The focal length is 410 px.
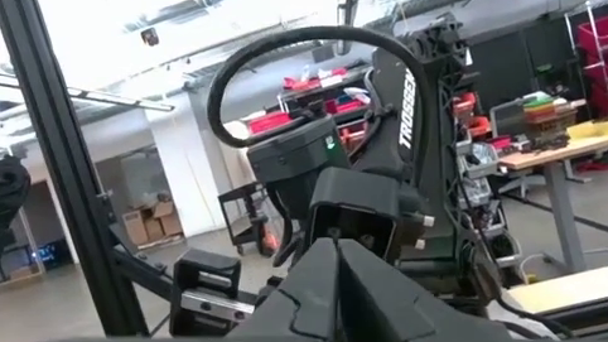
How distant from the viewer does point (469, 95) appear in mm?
1945

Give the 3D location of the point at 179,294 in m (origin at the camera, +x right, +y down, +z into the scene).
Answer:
(-0.075, 0.075, 0.243)

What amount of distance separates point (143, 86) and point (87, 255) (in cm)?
502.5

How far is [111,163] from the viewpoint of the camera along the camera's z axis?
4963 mm

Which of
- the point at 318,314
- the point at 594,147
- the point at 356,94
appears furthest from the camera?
the point at 356,94

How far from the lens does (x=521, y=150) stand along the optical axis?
215.8 centimetres

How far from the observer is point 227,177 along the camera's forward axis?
5.17 meters

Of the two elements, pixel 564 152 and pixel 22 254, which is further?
pixel 22 254

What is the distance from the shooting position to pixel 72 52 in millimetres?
4466

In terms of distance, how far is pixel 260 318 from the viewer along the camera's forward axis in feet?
0.21

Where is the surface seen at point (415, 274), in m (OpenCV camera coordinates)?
(0.113, 0.105, 0.412)

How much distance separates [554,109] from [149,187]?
4311 mm

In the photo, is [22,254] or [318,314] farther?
[22,254]

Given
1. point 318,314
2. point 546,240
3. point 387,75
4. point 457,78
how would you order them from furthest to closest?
1. point 546,240
2. point 457,78
3. point 387,75
4. point 318,314

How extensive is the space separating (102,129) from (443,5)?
14.122 ft

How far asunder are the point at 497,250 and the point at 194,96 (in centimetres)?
415.6

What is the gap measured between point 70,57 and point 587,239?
5.08 meters

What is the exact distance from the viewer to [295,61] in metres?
4.74

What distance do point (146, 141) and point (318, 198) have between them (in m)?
5.20

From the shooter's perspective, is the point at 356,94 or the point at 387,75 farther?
the point at 356,94

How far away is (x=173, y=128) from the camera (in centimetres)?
507.3

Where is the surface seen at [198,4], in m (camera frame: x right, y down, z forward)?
(-1.126, -1.771, 4.363)

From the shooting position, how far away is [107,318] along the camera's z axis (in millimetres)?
432
